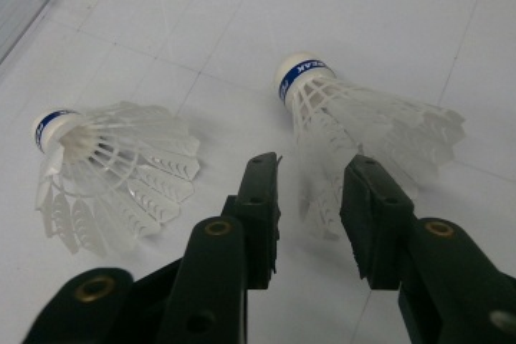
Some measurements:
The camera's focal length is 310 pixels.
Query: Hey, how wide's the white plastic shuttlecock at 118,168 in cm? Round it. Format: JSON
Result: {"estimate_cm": 6}
